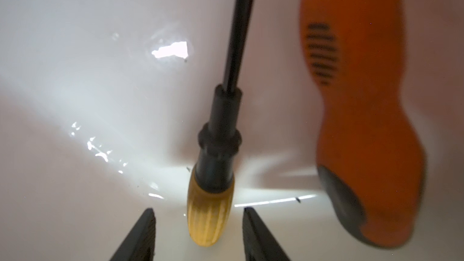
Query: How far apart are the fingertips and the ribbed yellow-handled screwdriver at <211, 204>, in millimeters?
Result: Roughly 7 millimeters.
